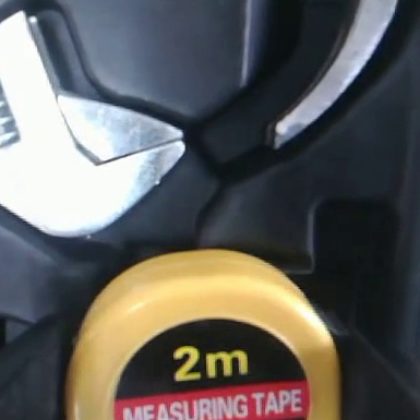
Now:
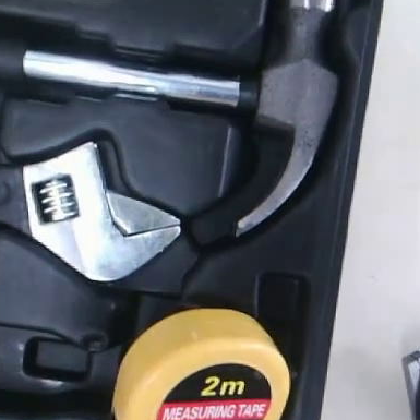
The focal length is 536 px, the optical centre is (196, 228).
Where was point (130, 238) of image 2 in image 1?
[105, 167]
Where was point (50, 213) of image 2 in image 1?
out of view
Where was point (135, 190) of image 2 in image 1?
[107, 88]
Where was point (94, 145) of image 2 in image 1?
[30, 19]
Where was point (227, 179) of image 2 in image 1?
[253, 54]
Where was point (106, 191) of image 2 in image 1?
[58, 94]
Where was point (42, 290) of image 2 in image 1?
out of view
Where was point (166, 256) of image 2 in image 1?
[167, 190]
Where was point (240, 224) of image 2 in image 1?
[280, 127]
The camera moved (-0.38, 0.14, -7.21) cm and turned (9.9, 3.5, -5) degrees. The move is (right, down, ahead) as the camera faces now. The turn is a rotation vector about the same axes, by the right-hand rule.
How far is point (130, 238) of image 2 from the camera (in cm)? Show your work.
Match in image 1: (105, 167)
Lens distortion: small
Without the rotation = (105, 167) rotated by (-9.9, -3.5, 5) degrees = (73, 250)
Parallax in x = 73 - 130 = -57 px
Pixels from centre = 73 - 196 = -123 px
Depth = (focal length * move right - pixels from centre * move ahead) / parallax = (536 * (-0.38) - (-123) * (-7.21)) / (-57) = (-203.68 - 886.83) / (-57) = -1090.51 / (-57) = 19.1 cm
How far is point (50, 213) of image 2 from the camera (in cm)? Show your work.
Match in image 1: out of view, so can't triangulate
Estimated depth ≈ 19.5 cm
